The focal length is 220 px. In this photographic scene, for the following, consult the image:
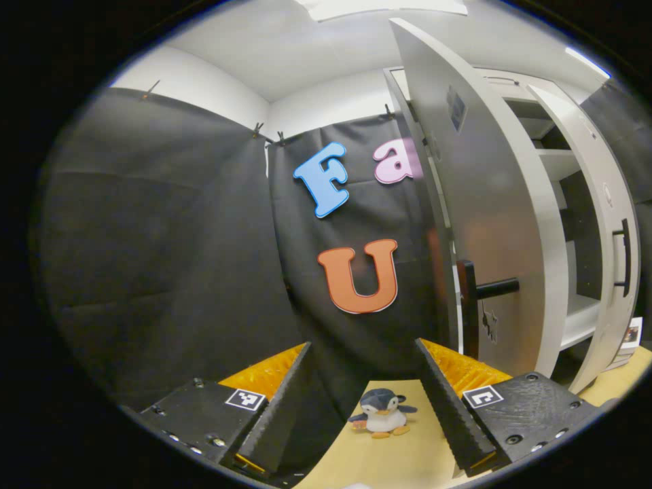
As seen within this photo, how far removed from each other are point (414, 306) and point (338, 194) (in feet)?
2.030

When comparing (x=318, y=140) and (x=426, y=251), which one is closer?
(x=426, y=251)

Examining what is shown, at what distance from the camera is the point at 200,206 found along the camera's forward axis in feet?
2.001

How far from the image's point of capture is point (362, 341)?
2.819 feet

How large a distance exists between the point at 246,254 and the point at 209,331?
1.088 ft

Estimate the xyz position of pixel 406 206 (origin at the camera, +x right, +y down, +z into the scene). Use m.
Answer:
(0.314, -0.175, 0.803)

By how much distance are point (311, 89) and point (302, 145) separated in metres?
0.689

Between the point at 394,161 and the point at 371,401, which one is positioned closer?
the point at 371,401

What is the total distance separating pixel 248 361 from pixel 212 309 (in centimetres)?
24.1

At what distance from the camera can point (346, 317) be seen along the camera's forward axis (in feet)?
2.892

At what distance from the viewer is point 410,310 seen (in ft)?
2.627

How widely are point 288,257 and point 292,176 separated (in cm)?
41.4

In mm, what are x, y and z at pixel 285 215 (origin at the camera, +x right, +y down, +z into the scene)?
(-180, -142, 934)

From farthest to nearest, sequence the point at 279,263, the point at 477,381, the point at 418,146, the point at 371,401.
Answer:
the point at 279,263, the point at 371,401, the point at 418,146, the point at 477,381

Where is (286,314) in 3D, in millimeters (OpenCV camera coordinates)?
(-169, 315, 829)

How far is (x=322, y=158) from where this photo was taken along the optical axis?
909mm

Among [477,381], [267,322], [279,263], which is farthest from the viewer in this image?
[279,263]

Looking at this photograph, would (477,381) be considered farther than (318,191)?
No

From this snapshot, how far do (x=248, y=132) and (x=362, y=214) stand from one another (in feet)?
2.223

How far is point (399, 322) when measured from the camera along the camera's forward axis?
812mm

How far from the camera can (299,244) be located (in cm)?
93.6

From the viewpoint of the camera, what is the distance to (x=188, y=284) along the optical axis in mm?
530

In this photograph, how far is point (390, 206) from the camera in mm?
827
